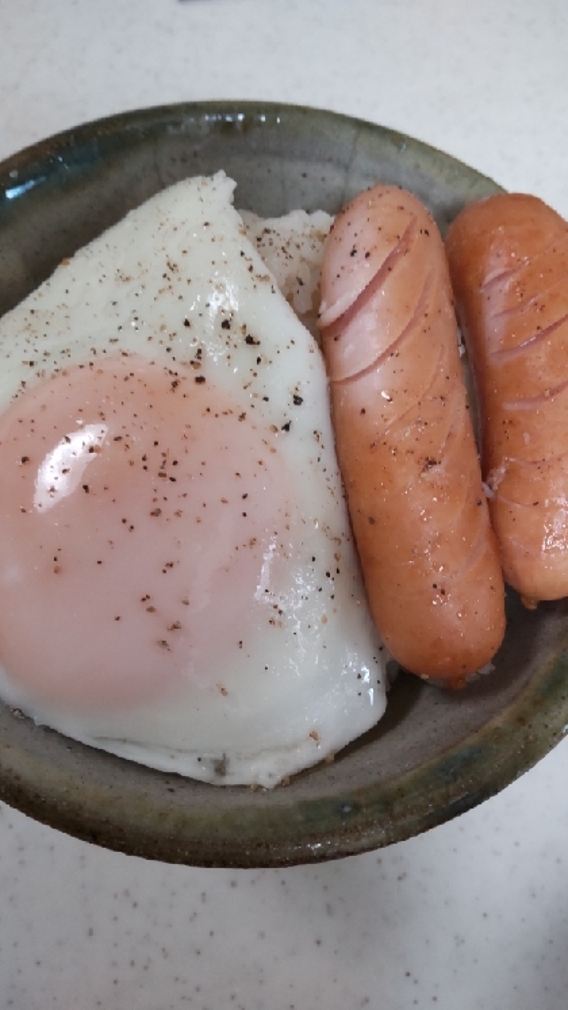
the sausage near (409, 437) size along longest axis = 9.0 cm
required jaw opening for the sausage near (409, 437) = 2.4 cm
